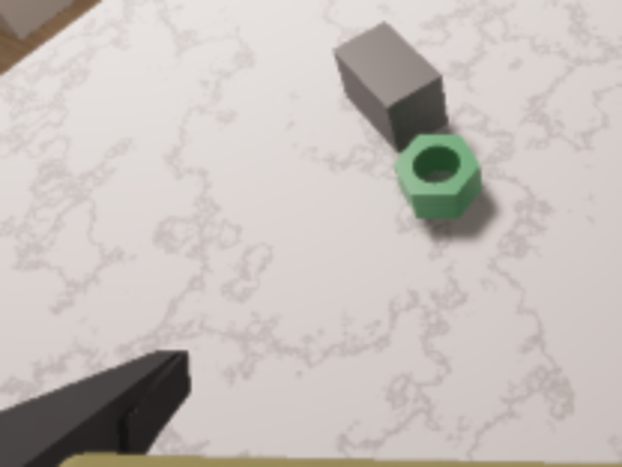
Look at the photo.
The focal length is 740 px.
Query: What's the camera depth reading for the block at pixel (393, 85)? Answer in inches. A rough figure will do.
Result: 13
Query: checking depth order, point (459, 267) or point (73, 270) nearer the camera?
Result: point (459, 267)
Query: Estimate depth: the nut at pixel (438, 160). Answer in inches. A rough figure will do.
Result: 13
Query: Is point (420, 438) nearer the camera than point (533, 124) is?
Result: yes
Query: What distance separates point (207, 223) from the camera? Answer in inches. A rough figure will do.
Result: 13
